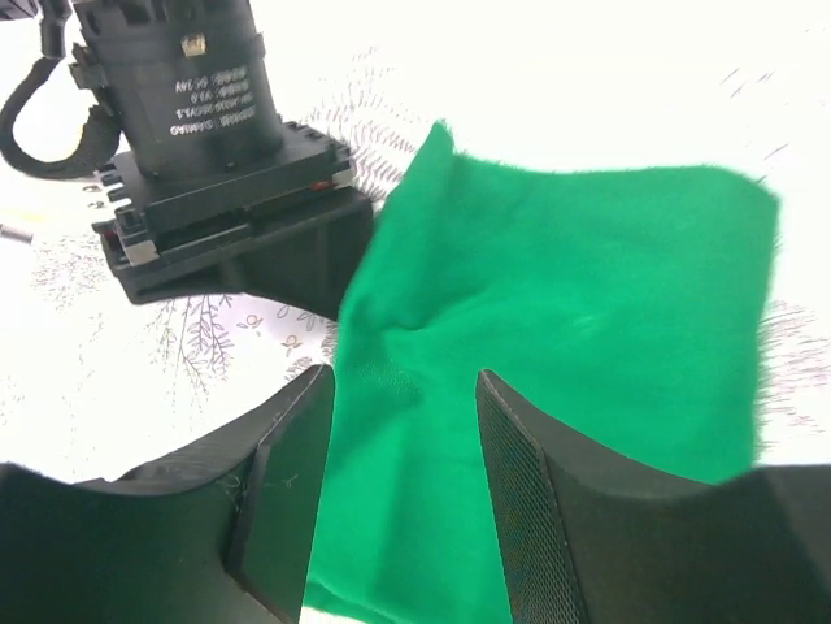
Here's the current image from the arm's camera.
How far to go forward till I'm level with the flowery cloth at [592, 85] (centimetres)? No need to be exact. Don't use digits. Twenty-one centimetres
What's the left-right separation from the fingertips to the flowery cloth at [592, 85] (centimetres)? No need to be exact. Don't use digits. Right: eleven centimetres
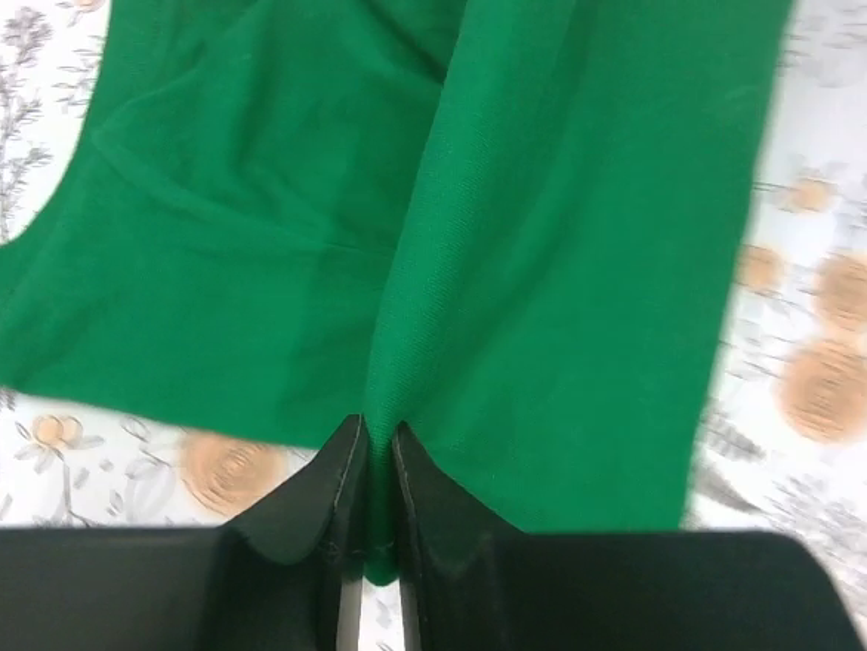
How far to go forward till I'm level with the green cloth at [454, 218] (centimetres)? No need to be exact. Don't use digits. Four centimetres
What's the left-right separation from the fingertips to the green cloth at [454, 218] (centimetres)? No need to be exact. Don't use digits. Right: two centimetres
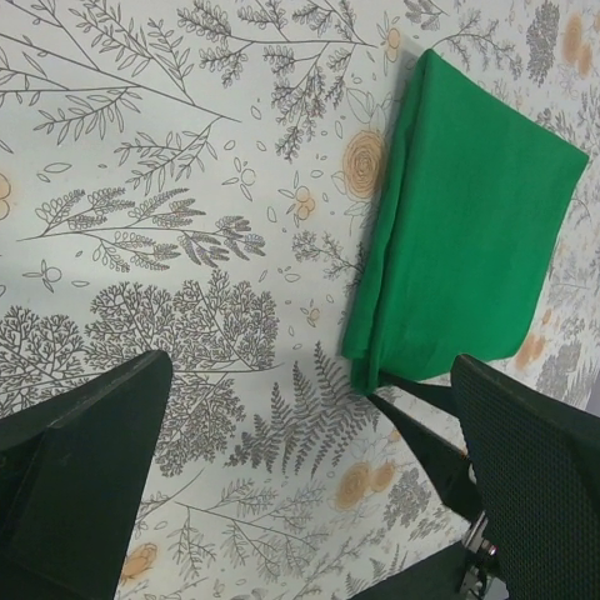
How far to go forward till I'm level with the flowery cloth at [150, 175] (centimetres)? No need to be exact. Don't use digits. Nine centimetres
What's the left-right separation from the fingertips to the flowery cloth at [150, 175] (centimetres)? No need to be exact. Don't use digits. Left: seven centimetres
